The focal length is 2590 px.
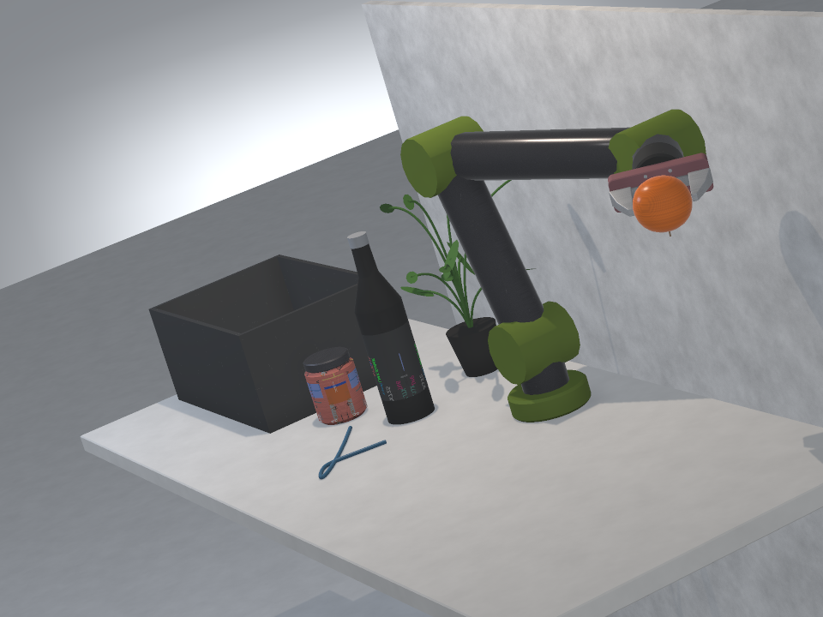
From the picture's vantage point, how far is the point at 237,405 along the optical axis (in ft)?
13.882

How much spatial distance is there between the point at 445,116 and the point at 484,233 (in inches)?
27.66

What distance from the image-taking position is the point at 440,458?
3.794m

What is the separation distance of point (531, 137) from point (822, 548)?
0.779 meters

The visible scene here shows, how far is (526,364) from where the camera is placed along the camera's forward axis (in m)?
3.788

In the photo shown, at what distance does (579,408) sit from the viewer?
3828 mm

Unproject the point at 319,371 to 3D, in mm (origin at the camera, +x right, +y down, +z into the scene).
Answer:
(-145, 99, 4063)

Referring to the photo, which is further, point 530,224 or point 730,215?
point 530,224

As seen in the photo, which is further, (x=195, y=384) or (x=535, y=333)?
(x=195, y=384)

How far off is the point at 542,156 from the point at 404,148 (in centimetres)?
23.9

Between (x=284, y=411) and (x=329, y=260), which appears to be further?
(x=329, y=260)

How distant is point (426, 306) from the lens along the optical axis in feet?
22.891

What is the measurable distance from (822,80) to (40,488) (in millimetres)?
3399

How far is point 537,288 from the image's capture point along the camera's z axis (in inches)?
174.03

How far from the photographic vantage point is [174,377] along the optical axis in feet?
14.608

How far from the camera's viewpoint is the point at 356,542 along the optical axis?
3566 mm

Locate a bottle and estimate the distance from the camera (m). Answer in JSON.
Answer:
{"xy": [388, 340], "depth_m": 3.957}

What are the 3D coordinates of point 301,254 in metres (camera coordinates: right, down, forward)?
(-0.338, -0.167, 7.934)
